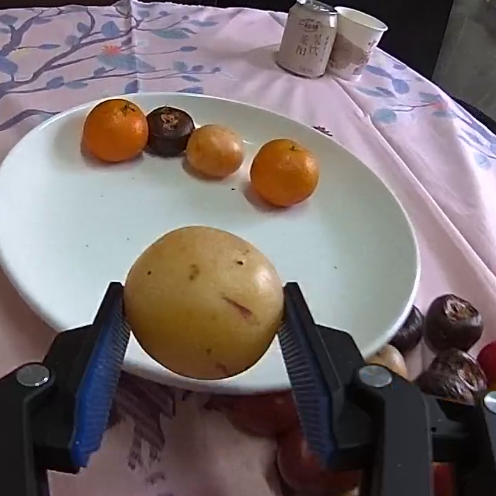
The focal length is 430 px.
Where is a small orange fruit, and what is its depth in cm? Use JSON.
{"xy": [113, 125], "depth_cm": 28.1}
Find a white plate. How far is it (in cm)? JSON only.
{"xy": [70, 222], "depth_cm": 24.7}
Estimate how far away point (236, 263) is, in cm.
10.3
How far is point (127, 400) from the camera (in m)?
0.179
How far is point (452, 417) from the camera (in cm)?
6.7
